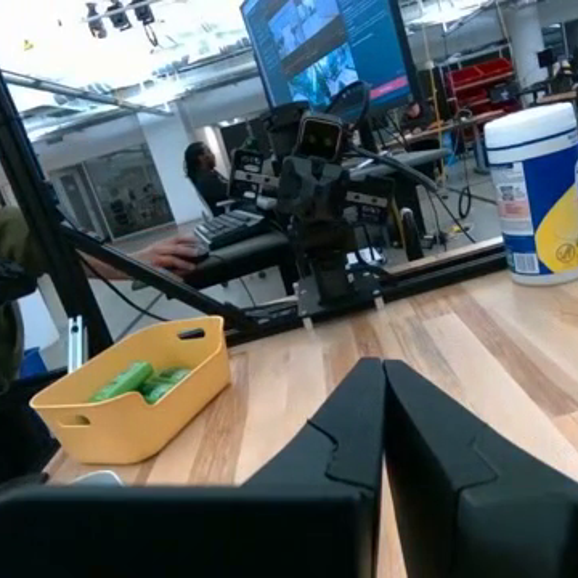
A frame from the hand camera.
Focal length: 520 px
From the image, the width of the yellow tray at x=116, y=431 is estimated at 20.6 cm.
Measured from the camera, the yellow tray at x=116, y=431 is 49.8 cm away.
